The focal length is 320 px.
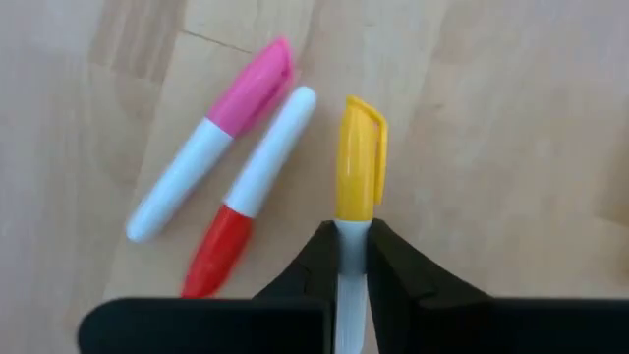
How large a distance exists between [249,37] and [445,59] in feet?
0.256

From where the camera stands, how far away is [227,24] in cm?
11.8

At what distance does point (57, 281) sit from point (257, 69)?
0.108 m

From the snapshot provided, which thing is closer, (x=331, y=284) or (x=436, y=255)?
(x=331, y=284)

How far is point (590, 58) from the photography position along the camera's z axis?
13.4 cm

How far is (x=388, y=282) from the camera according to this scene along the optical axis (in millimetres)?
72

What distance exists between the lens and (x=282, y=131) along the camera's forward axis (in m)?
0.113

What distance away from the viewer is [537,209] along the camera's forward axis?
13.6cm

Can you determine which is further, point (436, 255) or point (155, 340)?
point (436, 255)

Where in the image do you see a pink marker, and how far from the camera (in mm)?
[221, 133], 114 mm

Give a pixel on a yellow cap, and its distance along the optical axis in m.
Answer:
(359, 156), 0.091 m

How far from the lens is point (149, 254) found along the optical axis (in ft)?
0.396

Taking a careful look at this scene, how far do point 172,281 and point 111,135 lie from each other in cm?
5.9

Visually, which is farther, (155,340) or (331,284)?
(331,284)

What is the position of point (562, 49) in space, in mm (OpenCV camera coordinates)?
(104, -54, 132)

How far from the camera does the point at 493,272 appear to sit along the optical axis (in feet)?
0.444

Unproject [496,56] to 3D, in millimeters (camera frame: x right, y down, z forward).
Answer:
(74, -50, 130)

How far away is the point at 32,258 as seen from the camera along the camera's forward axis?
0.382 ft

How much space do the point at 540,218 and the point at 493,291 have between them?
37mm
